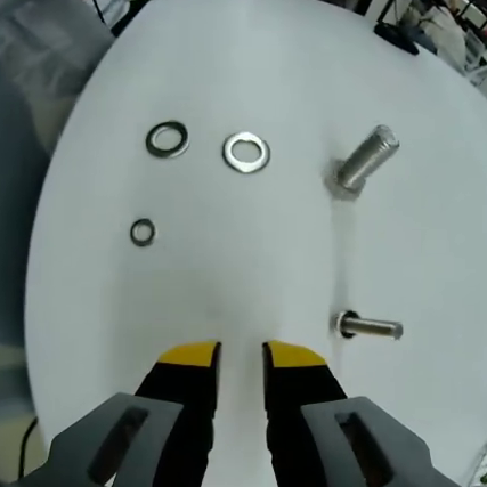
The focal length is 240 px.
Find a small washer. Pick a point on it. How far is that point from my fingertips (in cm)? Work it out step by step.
Where the fingertips would meet: pixel (240, 347), depth ≈ 12.5 cm
Small washer: pixel (245, 168), depth ≈ 17.1 cm
Ahead = object depth − fingertip depth = 17.1 − 12.5 = 4.6 cm
Right of the fingertips ≈ 0.5 cm
Down from the fingertips ≈ -11.1 cm
Distance = √(ahead² + right² + down²) = √(4.6² + 0.5² + (-11.1)²) = 12.0 cm
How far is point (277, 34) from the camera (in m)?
0.23
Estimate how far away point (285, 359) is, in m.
0.09
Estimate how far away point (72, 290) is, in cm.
14.2
